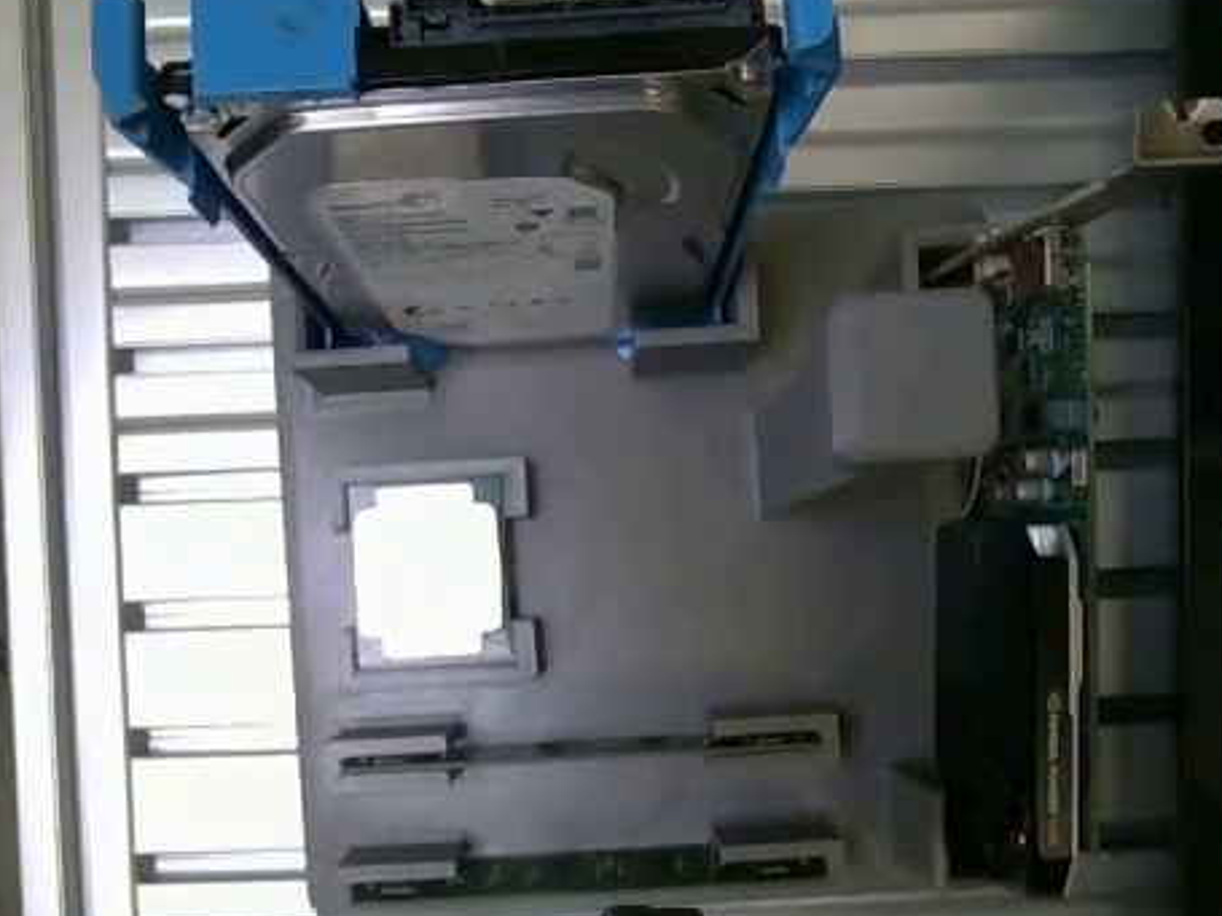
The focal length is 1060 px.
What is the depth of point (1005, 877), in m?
0.262
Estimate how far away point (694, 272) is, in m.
0.259
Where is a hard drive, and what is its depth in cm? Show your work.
Pixel: (471, 170)
Edge pixels: (167, 165), (785, 152)
Apparent size = √((785 - 167)² + (165 - 152)²) = 618 px
True size ≈ 11.1 cm
Depth = focal length × true size / apparent size = 1060 × 11.1 / 618 = 19.0 cm
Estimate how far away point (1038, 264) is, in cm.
24.4
